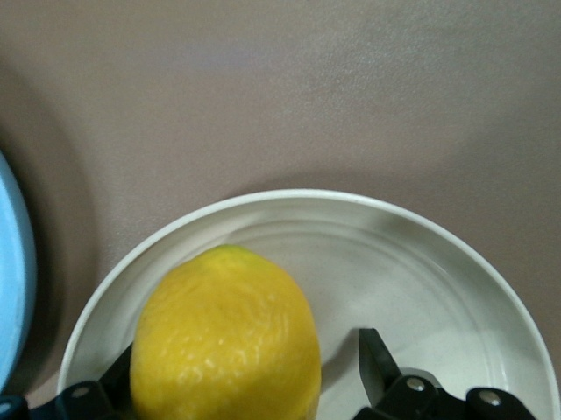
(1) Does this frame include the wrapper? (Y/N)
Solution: N
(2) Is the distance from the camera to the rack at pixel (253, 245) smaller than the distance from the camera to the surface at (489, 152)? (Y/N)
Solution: I don't see a rack.
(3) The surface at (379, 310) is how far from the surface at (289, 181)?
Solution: Best guess: 0.064 m.
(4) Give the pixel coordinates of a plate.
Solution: (421, 280)
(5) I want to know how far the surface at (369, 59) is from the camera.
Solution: Looks like 0.136 m.
